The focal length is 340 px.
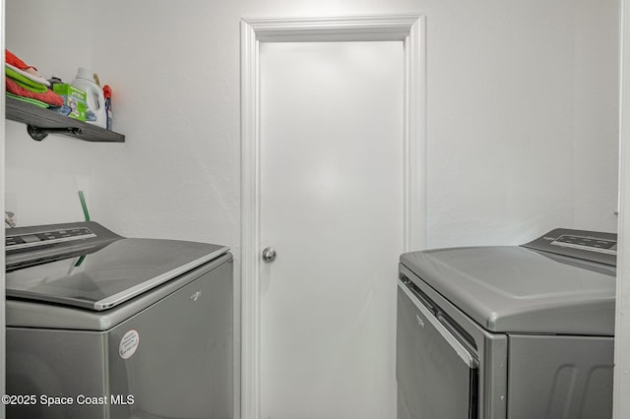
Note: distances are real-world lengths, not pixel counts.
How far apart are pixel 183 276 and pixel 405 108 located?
3.87 ft

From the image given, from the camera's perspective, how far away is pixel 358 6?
4.96 ft

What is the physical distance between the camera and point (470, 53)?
1481mm

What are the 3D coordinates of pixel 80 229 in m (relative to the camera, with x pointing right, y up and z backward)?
(-0.96, -0.08, -1.37)

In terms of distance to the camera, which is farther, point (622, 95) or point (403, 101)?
point (403, 101)

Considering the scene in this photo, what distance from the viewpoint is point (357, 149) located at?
5.25 feet

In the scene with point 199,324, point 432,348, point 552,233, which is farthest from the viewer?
point 552,233

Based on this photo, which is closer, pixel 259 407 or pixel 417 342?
pixel 417 342

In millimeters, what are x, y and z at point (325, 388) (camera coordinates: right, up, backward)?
(51, -876, -1644)

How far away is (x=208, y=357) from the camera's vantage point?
3.91 ft

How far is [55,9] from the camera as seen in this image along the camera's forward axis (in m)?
1.39

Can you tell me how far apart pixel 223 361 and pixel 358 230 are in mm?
821

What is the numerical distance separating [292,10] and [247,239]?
107 centimetres

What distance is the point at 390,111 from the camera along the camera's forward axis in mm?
1588

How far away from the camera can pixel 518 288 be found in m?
0.77

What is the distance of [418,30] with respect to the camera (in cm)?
148

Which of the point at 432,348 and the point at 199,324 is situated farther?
the point at 199,324

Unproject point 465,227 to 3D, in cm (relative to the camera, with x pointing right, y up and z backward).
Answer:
(68, -8, -151)

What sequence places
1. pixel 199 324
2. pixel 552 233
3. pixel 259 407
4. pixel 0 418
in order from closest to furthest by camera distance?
pixel 0 418 < pixel 199 324 < pixel 552 233 < pixel 259 407

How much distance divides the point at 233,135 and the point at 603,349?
4.76ft

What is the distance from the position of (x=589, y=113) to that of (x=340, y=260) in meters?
1.25

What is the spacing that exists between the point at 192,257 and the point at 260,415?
1.00 m

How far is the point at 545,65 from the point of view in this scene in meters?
1.46
